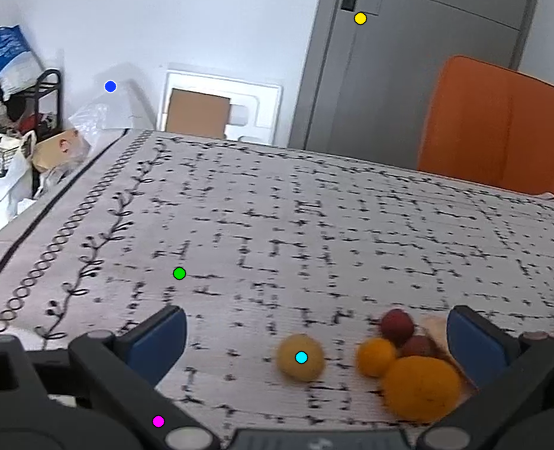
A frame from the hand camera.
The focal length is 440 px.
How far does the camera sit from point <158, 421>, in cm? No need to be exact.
Around 7cm
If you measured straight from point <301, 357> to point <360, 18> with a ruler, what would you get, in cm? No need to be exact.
Around 160cm
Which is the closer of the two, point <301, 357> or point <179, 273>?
Point <301, 357>
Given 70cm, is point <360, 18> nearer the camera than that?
No
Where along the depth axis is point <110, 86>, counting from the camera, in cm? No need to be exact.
Around 170cm
